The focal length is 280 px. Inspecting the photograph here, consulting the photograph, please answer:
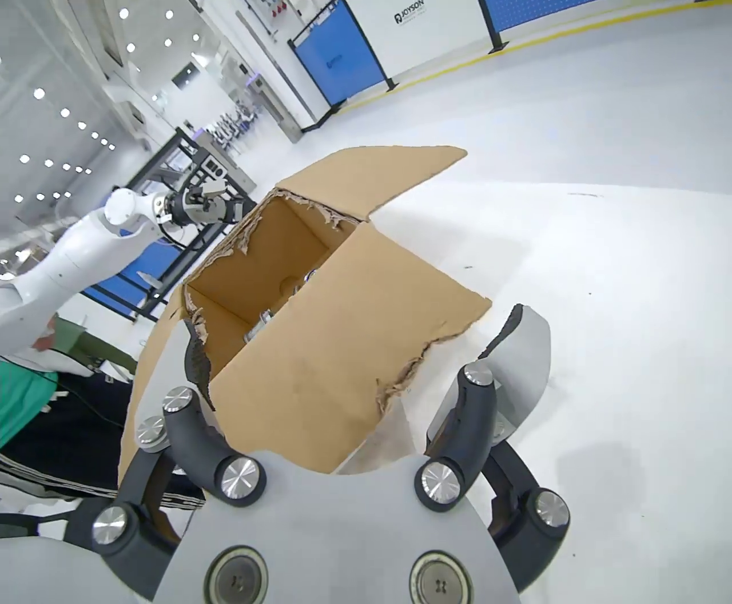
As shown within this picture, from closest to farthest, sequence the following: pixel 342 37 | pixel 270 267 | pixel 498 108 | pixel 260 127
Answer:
pixel 270 267
pixel 498 108
pixel 342 37
pixel 260 127

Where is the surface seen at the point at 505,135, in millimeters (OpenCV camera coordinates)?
(902, -931, 1556)

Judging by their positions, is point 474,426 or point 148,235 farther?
point 148,235

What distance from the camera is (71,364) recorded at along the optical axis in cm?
78.7

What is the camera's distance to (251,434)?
0.606ft

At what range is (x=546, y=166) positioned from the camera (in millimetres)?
1250

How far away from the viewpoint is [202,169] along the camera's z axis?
1.736 ft

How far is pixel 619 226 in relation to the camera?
25.2 centimetres

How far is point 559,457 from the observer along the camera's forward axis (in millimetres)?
190

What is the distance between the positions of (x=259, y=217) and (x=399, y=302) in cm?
36.7

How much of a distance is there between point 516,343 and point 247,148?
17.844 feet

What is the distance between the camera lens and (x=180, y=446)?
0.066 meters

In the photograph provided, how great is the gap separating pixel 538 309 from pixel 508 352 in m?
0.224

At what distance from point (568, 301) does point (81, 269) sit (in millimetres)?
739

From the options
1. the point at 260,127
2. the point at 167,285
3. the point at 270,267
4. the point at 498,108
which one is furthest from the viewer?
the point at 260,127

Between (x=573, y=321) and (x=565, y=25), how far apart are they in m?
2.916

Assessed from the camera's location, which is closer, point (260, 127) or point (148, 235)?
point (148, 235)

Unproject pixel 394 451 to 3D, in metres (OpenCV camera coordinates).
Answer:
(0.041, 0.155, 0.265)

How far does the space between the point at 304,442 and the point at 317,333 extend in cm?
6.9

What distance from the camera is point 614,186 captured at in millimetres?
275

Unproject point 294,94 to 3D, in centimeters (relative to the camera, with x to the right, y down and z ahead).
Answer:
(-87.6, -297.5, 400.2)

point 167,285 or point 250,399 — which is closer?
point 250,399

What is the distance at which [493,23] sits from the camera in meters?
2.143
